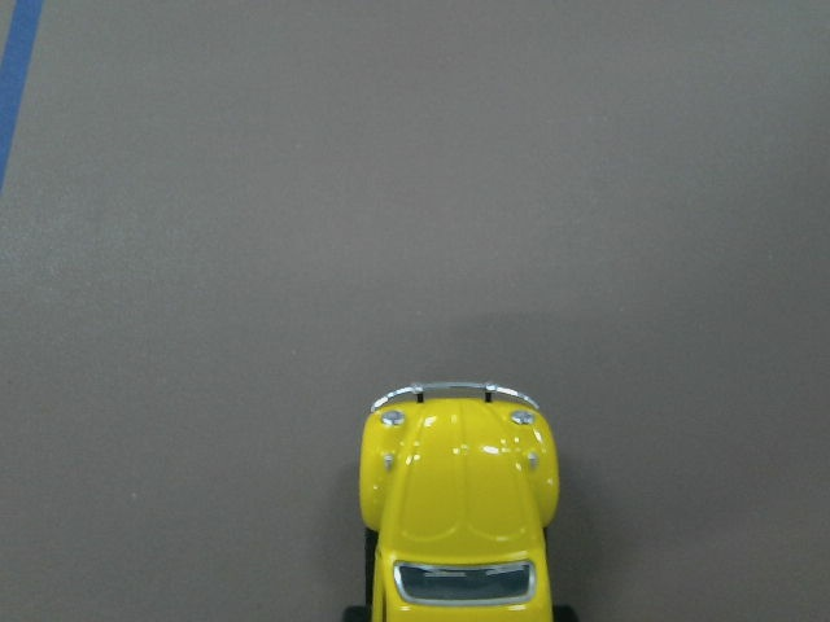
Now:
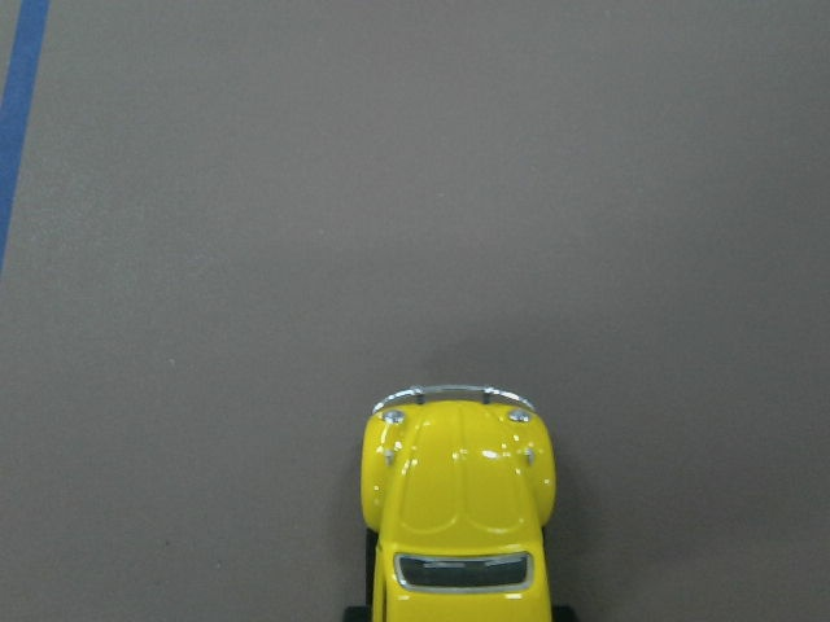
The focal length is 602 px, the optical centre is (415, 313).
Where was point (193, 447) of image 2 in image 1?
[154, 591]
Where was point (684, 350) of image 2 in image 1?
[666, 482]
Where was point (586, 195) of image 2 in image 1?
[567, 313]
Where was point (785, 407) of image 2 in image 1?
[769, 545]
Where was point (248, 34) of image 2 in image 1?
[224, 138]
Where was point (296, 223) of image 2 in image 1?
[268, 342]
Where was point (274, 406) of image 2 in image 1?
[240, 544]
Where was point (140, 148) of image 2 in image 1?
[108, 259]
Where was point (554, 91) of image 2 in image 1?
[535, 202]
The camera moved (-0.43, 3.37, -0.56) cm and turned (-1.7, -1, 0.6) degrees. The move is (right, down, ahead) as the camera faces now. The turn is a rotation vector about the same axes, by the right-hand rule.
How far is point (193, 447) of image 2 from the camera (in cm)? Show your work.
In image 1: (154, 591)
Lens distortion: small
Corrected for the turn = (154, 591) rotated by (1.7, 1, -0.6) degrees = (172, 570)
Parallax in y = 570 - 447 = 123 px
Pixels from centre = 570 - 313 = 257 px
Depth = (focal length * move down - pixels from centre * move ahead) / parallax = (602 * 3.37 - 257 * (-0.56)) / 123 = (2028.74 - (-143.92)) / 123 = 2172.66 / 123 = 17.7 cm
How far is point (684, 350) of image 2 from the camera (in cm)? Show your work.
In image 1: (666, 482)
Lens distortion: small
Corrected for the turn = (666, 482) rotated by (1.7, 1, -0.6) degrees = (678, 461)
Parallax in y = 461 - 350 = 111 px
Pixels from centre = 461 - 313 = 148 px
Depth = (focal length * move down - pixels from centre * move ahead) / parallax = (602 * 3.37 - 148 * (-0.56)) / 111 = (2028.74 - (-82.88)) / 111 = 2111.62 / 111 = 19.0 cm
